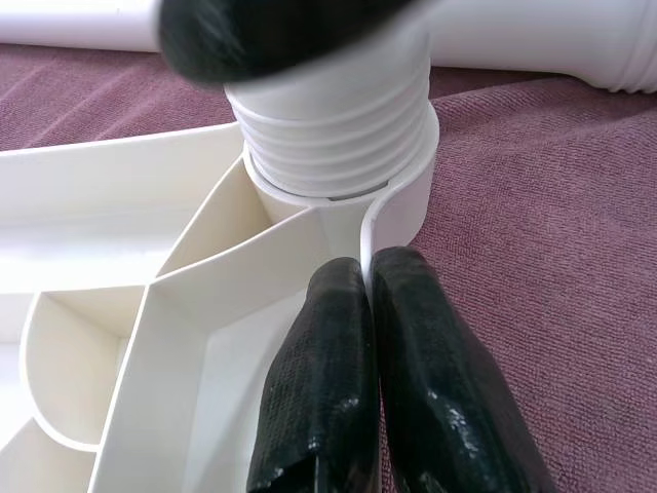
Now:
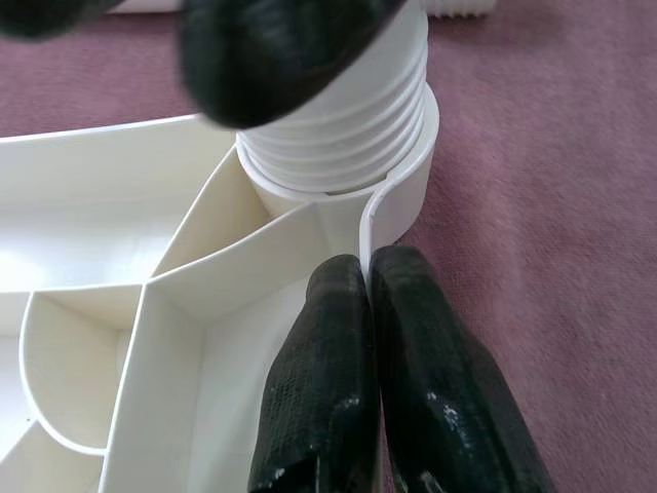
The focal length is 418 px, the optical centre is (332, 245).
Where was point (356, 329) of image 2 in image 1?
on the gripper
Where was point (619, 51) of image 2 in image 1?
out of view
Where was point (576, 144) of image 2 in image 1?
out of view
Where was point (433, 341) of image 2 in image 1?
on the gripper
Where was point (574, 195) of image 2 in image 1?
out of view
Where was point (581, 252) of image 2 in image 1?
out of view
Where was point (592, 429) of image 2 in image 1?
out of view
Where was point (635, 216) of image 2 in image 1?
out of view
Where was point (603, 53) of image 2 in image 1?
out of view
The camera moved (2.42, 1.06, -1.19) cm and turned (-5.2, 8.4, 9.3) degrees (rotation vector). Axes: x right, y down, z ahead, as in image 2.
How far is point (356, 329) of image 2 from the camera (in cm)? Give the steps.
Match in image 1: it moves with the camera, so can't triangulate
Estimated depth ≈ 6.5 cm
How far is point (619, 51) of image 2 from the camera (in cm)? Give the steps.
Match in image 1: out of view, so can't triangulate
Estimated depth ≈ 17.0 cm
